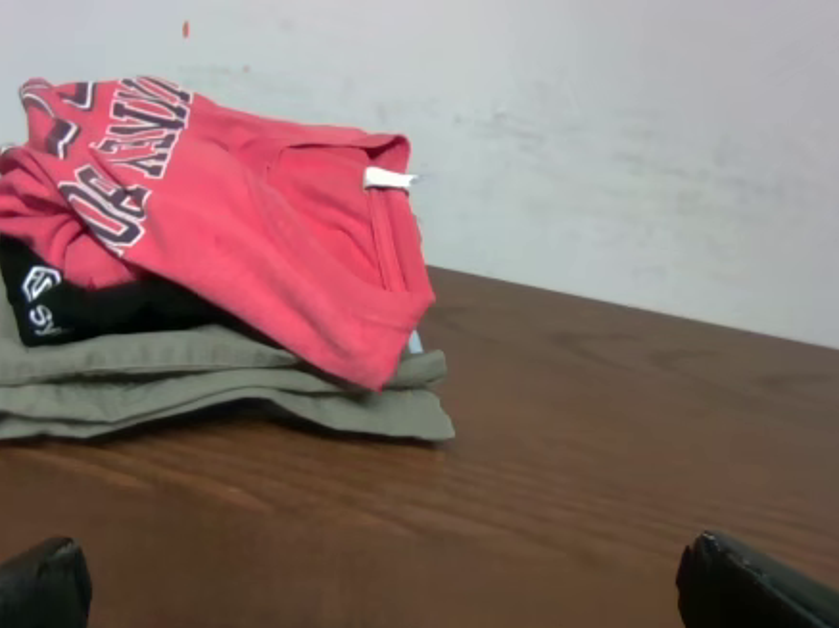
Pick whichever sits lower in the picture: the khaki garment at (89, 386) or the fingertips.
the fingertips
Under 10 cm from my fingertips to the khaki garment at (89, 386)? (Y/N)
N
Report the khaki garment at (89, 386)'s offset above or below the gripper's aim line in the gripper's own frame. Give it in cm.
down 8.2 cm
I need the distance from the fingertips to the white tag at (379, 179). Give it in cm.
29.6 cm
